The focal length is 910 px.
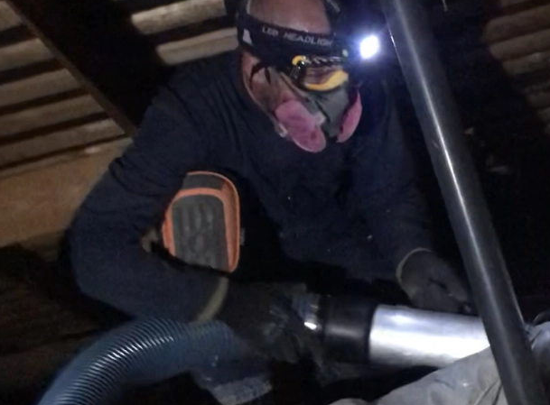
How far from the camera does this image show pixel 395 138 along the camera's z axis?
6.78 feet

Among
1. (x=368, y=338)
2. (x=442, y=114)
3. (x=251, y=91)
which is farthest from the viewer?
(x=251, y=91)

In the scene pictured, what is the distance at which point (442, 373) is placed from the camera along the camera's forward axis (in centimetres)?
128

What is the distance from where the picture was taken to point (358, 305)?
1.62 meters

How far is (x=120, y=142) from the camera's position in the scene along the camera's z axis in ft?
7.36

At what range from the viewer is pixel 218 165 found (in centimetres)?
197

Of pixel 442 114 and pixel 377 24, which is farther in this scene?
pixel 377 24

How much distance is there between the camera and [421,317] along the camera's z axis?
60.2 inches

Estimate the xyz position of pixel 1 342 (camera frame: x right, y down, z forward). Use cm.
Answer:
(-99, 51, 331)

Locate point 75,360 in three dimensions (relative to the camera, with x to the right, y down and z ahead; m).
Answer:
(-0.39, 0.31, 1.81)

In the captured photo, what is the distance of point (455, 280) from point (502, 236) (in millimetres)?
1321

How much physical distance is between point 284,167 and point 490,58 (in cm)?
74

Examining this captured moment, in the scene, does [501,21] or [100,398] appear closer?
[100,398]

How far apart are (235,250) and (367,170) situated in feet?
1.43

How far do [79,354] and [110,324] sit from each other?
1.60m

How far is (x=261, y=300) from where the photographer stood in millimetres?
1768

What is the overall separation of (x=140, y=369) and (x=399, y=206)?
0.70 meters

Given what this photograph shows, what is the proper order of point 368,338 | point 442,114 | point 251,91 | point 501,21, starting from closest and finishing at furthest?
point 442,114
point 368,338
point 251,91
point 501,21

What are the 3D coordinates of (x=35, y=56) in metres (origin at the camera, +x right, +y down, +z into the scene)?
(-0.47, -0.29, 1.79)

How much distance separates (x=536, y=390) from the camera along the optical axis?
1030mm

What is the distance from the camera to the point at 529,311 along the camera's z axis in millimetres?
1787

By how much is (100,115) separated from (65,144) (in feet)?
0.45

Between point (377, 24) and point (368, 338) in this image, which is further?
point (377, 24)
